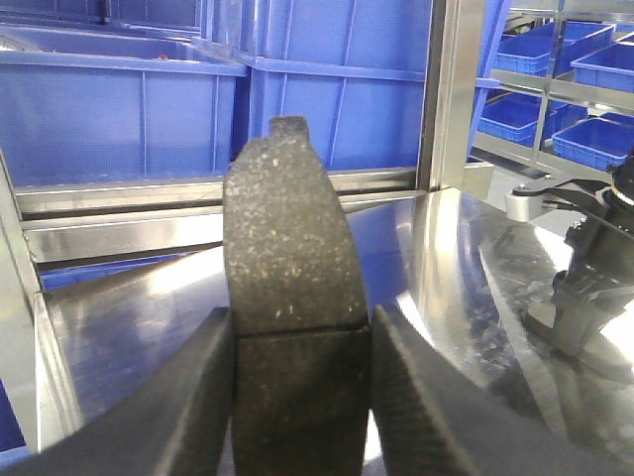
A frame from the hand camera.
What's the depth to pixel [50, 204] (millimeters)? 578 mm
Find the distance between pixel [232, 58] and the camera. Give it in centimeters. 74.7 cm
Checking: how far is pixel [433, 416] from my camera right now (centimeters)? 7.3 cm
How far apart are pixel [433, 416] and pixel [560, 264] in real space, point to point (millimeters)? 581 mm
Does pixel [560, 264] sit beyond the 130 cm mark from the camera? nope
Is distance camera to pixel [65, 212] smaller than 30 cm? nope
